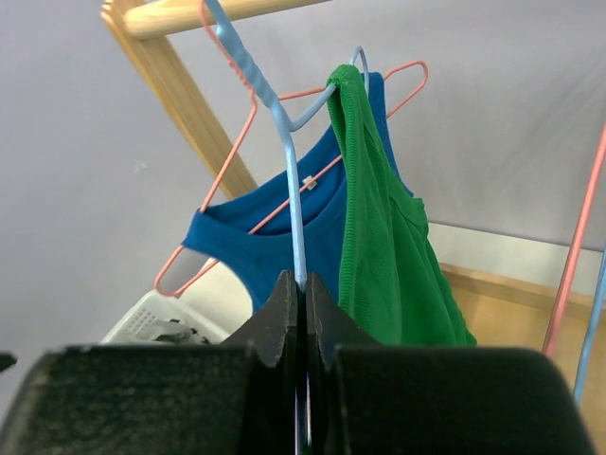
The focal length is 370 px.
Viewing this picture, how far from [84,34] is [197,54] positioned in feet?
0.650

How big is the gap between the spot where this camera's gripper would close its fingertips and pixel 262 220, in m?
0.273

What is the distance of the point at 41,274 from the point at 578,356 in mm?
914

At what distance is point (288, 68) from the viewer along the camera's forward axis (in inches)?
25.29

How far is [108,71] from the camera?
2.340 ft

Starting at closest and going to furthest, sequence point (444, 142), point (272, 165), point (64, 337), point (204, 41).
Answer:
point (444, 142) < point (204, 41) < point (64, 337) < point (272, 165)

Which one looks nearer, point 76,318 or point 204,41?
point 204,41

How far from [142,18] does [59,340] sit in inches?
26.18

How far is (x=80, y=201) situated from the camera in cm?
72.0

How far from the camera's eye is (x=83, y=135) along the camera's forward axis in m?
0.702

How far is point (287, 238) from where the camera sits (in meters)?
0.428

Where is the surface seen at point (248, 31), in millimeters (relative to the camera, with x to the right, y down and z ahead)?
(-99, -338, 623)

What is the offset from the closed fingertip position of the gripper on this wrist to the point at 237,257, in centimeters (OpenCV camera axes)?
(-7.3, 0.8, 25.0)

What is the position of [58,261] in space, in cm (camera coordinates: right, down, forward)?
(-48.1, 5.7, 71.0)

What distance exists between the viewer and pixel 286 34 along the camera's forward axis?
1.933ft

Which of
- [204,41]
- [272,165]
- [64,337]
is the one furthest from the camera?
[272,165]

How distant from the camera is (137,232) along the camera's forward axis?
83.1cm

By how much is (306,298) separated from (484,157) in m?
0.571

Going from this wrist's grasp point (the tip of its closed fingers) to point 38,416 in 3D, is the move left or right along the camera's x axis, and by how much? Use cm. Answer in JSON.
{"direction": "left", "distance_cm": 2.0}

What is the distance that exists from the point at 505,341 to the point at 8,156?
86.8cm

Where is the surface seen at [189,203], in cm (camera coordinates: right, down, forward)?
(-29.4, -7.1, 93.0)

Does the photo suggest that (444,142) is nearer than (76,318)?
Yes

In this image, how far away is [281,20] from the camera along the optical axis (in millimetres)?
571

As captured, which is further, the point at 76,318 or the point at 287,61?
the point at 76,318

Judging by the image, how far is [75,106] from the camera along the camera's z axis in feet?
2.231

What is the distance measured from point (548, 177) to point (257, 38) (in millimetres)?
520

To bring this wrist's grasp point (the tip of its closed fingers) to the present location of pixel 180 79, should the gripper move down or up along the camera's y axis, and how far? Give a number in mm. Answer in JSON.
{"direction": "up", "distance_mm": 195}
